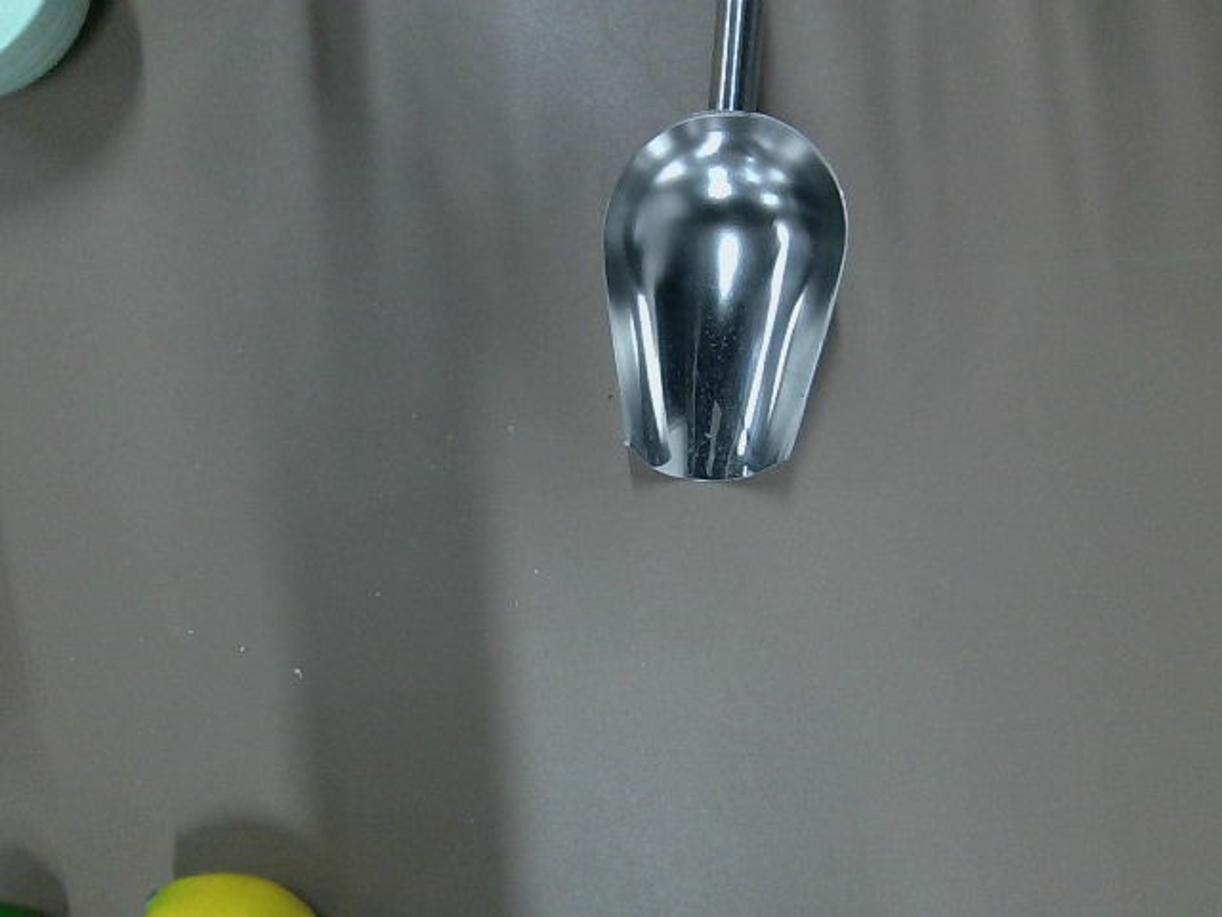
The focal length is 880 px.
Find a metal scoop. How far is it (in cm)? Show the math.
Pixel: (722, 243)
Edges: (606, 239), (844, 239)
Size in the image = 844 − 606 = 238 px
Real size ≈ 9.3 cm
Distance = focal length × real size ÷ size in the image = 880 × 9.3 ÷ 238 = 34.4 cm
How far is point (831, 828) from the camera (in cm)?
37.8
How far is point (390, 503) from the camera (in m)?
0.386
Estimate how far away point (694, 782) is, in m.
0.380
